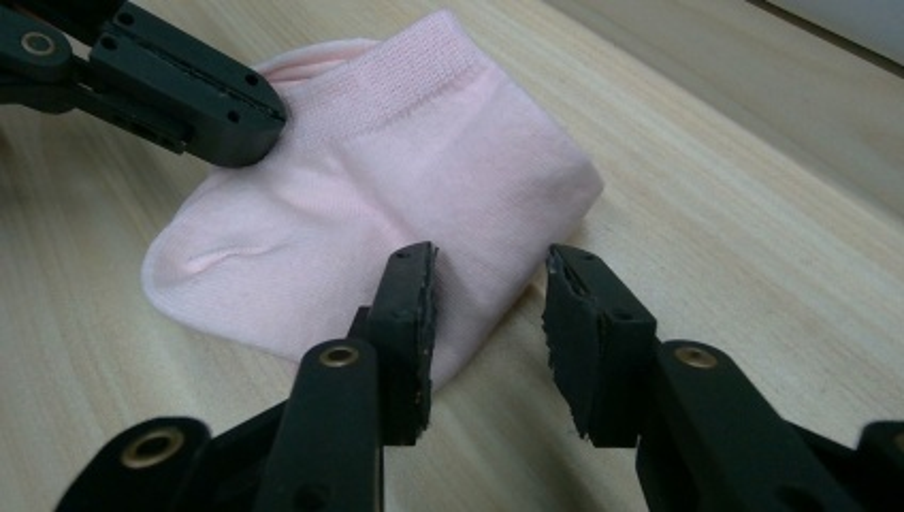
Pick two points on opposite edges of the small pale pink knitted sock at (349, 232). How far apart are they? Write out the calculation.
Real span ≈ 8.6 cm
Edges: (258, 347), (487, 60)
Apparent span = sqrt((487 - 258)^2 + (347 - 60)^2) = 367 px
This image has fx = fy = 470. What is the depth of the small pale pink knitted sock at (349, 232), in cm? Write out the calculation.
Depth = focal length * real span / apparent span = 470 * 8.6 / 367 = 11.0 cm
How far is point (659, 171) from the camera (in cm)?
12.6
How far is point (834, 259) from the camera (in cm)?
11.1
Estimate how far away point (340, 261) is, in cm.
10.5
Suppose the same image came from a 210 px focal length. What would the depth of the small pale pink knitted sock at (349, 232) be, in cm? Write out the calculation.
Depth = focal length * real span / apparent span = 210 * 8.6 / 367 = 4.9 cm
